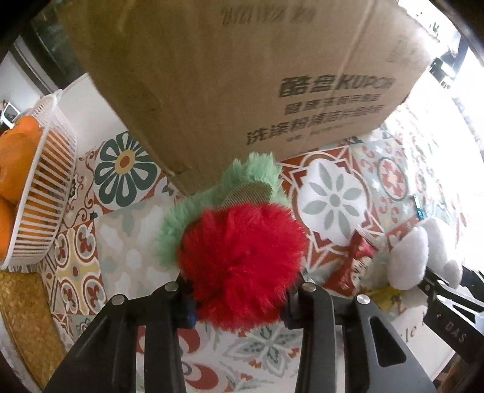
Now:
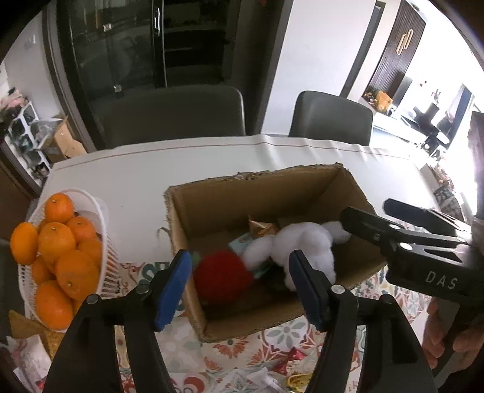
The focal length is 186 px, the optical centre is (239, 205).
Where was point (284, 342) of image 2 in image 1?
[337, 226]
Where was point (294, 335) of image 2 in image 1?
[349, 211]
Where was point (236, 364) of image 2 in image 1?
hidden
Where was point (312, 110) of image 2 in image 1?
out of view
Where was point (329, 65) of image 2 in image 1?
out of view
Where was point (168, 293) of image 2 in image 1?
on the gripper
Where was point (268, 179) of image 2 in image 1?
out of view
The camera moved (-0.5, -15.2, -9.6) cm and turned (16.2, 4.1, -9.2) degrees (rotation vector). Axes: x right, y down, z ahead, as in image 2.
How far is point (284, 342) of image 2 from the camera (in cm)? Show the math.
In image 1: (337, 226)
Lens distortion: too large to triangulate
Depth ≈ 23.6 cm
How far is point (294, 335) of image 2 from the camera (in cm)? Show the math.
In image 1: (349, 211)
Lens distortion: too large to triangulate
Depth ≈ 24.3 cm
